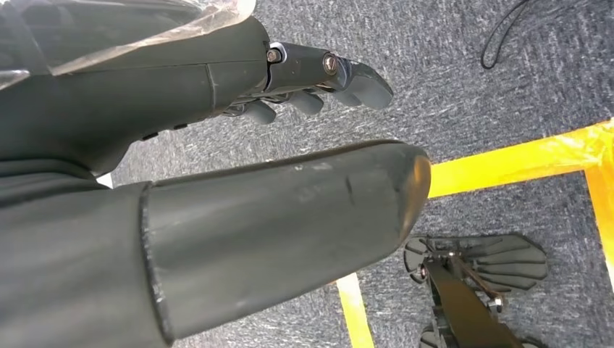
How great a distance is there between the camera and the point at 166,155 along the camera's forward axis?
111.7 cm

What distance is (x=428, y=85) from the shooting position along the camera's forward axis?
1.862 feet

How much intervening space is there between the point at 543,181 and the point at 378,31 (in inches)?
15.37

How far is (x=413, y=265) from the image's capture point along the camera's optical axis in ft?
2.050

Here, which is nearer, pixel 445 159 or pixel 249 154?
pixel 445 159

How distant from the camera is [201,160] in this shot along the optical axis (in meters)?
1.001

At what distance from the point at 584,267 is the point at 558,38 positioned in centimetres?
34.9

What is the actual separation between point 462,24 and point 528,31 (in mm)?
97

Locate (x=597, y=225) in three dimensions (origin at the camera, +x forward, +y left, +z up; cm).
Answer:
(46.2, -43.2, -7.2)

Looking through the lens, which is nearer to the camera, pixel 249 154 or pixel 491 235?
pixel 491 235

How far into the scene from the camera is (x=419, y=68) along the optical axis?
57.2cm

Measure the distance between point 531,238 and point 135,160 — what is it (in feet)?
4.240

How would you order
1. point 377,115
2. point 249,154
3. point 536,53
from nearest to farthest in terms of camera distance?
point 536,53, point 377,115, point 249,154

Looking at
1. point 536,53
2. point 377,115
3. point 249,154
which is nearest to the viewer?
point 536,53

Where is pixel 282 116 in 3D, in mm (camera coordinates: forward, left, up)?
(788, 64, 151)

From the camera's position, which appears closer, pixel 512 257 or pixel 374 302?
pixel 512 257

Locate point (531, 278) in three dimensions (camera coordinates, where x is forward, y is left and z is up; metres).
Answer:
(0.505, -0.364, -0.165)

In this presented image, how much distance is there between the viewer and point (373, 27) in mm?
612

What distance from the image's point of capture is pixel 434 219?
0.595 metres

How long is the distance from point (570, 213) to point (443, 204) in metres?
0.185

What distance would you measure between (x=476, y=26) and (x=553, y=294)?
45.6 centimetres

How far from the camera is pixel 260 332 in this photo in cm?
91.9

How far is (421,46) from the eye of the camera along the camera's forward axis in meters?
0.564
